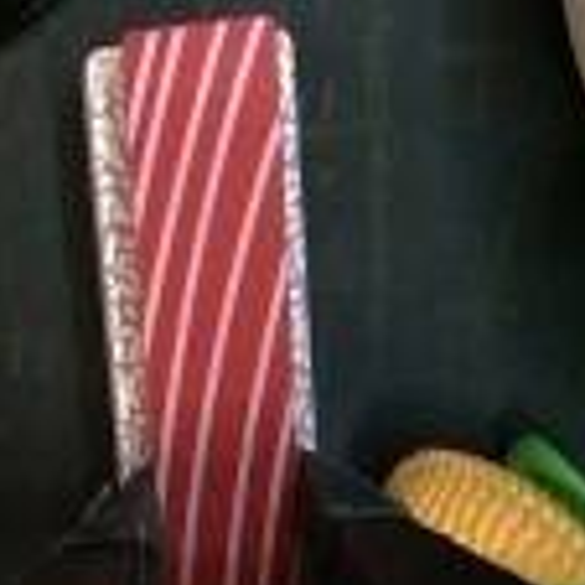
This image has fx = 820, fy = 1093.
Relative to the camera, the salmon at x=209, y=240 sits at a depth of 5.3 inches.
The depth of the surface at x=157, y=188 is 5.3 inches.
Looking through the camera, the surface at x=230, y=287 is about 5.3 inches away.
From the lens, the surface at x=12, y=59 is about 5.7 inches away.
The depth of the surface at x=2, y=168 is 5.7 inches.
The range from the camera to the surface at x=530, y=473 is 6.4 inches.
